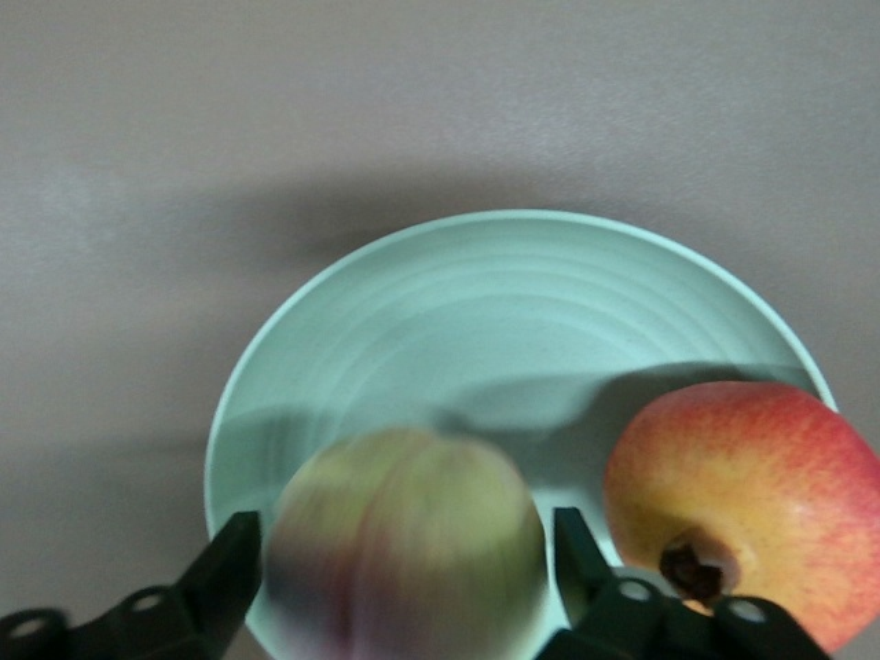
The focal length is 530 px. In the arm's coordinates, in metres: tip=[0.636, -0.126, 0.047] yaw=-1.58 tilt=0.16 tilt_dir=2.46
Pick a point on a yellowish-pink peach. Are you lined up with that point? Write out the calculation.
Yellowish-pink peach: pixel (406, 550)
Spot straight below the gripper: (427, 454)
Error right in the image ~ 0.008 m (measured parallel to the ground, though from here the point appears left of the landing spot)
Error up in the image ~ 0.025 m (measured parallel to the ground, though from here the point appears below the landing spot)
Image right, in the arm's axes = (cos(yaw), sin(yaw)) = (cos(-1.58), sin(-1.58)) = (-0.009, -1.000)
Image up, in the arm's axes = (-sin(yaw), cos(yaw)) = (1.000, -0.009)
Move = error right * image right + error up * image up = 0.008 * (-0.009, -1.000) + 0.025 * (1.000, -0.009) = (0.025, -0.008) m
Target = tip + move = (0.636, -0.126) + (0.025, -0.008) = (0.661, -0.134) m
Distance to move = sqrt(0.025**2 + (-0.008)**2) = 0.026 m
Lined up (within 0.02 m)? 0.026 >= 0.02, so no
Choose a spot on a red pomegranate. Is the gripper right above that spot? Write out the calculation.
Red pomegranate: pixel (756, 481)
Spot straight below the gripper: (427, 454)
Error right in the image ~ 0.089 m
Error up in the image ~ 0.031 m (measured parallel to the ground, though from here the point appears below the landing spot)
Image right, in the arm's axes = (cos(yaw), sin(yaw)) = (cos(-1.58), sin(-1.58)) = (-0.009, -1.000)
Image up, in the arm's axes = (-sin(yaw), cos(yaw)) = (1.000, -0.009)
Move = error right * image right + error up * image up = 0.089 * (-0.009, -1.000) + 0.031 * (1.000, -0.009) = (0.030, -0.089) m
Target = tip + move = (0.636, -0.126) + (0.030, -0.089) = (0.666, -0.215) m
Distance to move = sqrt(0.030**2 + (-0.089)**2) = 0.094 m
Lined up (within 0.02 m)? 0.094 >= 0.02, so no
